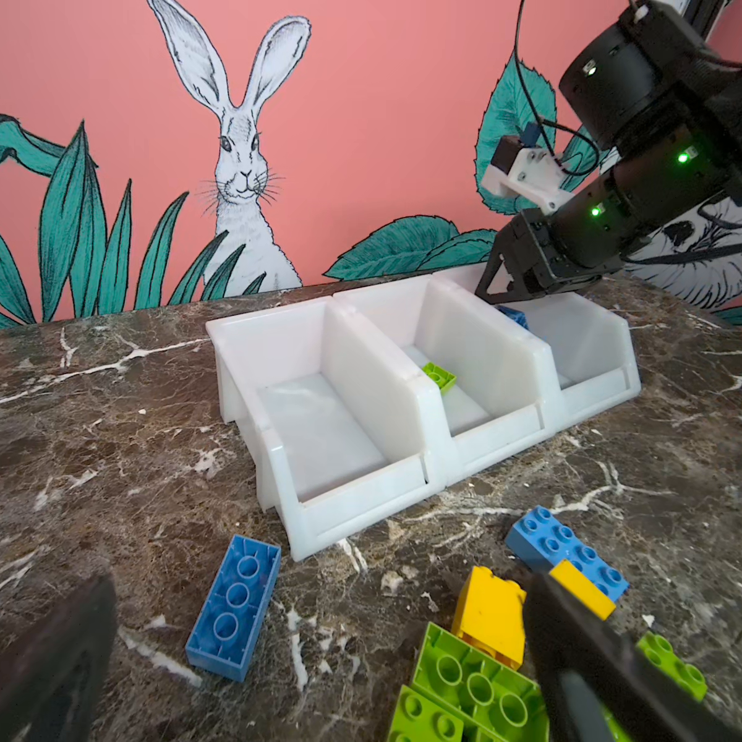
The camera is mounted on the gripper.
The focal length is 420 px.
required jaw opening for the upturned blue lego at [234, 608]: 3.6 centimetres
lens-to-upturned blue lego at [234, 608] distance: 23.1 centimetres
